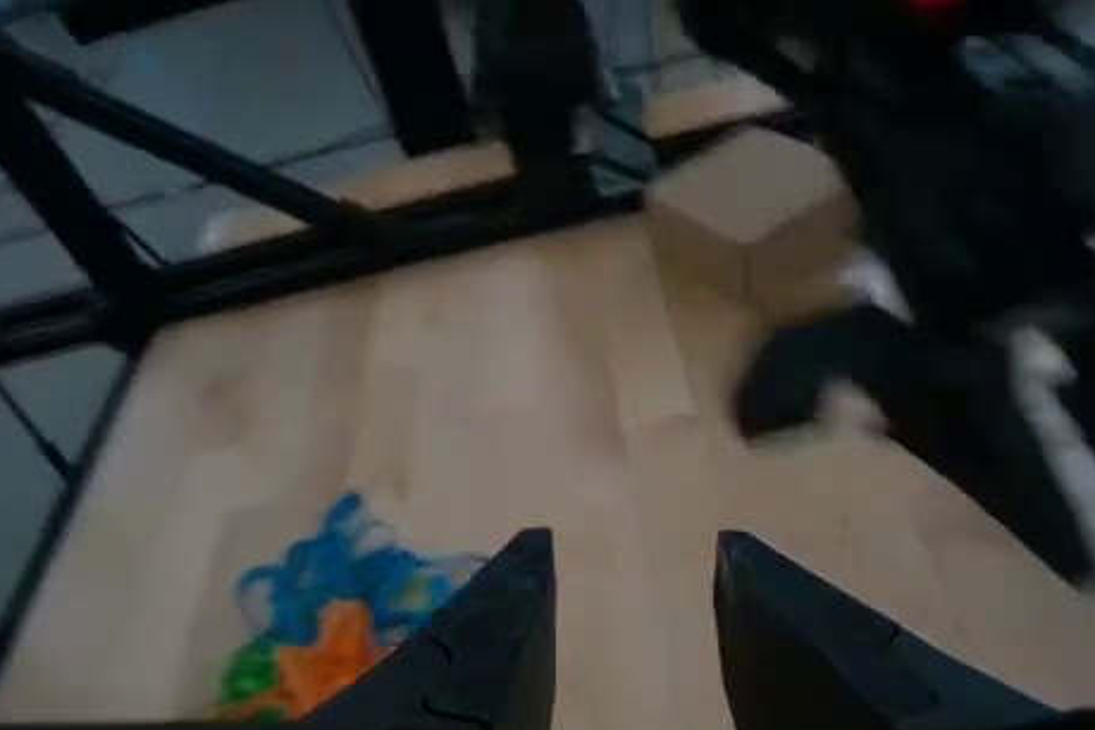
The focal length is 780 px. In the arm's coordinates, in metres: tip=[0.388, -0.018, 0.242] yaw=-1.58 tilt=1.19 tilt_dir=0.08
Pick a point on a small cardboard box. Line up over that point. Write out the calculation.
Small cardboard box: pixel (750, 208)
Where the gripper would land: below the picture
Gap right in the picture: about 0.079 m
Gap up in the picture: about 0.384 m
Picture right, in the arm's axes = (cos(yaw), sin(yaw)) = (cos(-1.58), sin(-1.58)) = (-0.009, -1.000)
Picture up, in the arm's axes = (-sin(yaw), cos(yaw)) = (1.000, -0.009)
Move = gap right * picture right + gap up * picture up = 0.079 * (-0.009, -1.000) + 0.384 * (1.000, -0.009) = (0.383, -0.082) m
Goal = tip + move = (0.388, -0.018) + (0.383, -0.082) = (0.771, -0.100) m
Length of the move = sqrt(0.383^2 + (-0.082)^2) = 0.392 m
Lined up to begin with (within 0.02 m)? 0.392 >= 0.02, so no
